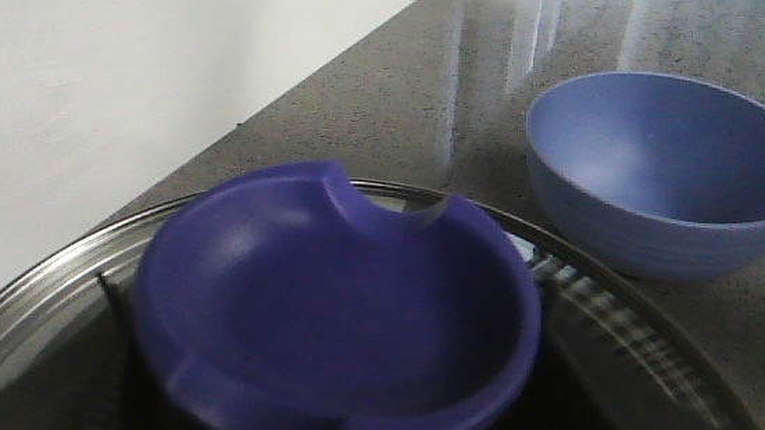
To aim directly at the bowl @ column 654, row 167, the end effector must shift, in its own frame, down.
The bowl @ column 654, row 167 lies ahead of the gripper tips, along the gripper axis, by 31.0 cm.
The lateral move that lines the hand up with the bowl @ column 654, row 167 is 21.2 cm right.
